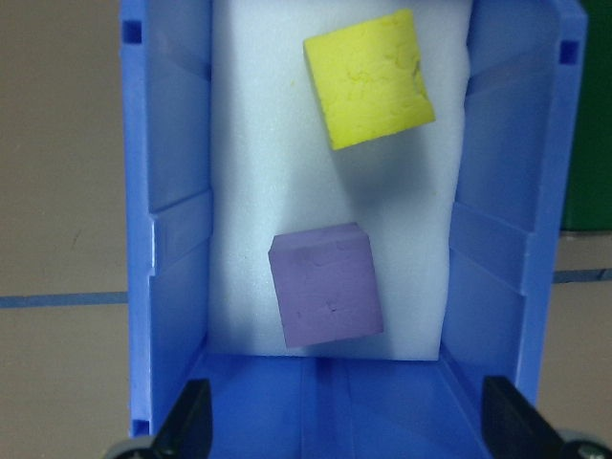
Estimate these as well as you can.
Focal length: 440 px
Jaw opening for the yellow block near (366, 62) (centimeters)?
roughly 5.5 cm

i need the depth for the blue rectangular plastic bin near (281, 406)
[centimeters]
Somewhere near 27.6 cm.

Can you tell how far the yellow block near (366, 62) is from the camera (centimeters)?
About 23.4 cm.

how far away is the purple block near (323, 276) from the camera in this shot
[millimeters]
The camera is 253 mm from the purple block near (323, 276).

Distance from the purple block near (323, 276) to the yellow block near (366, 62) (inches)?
About 4.7 in apart.

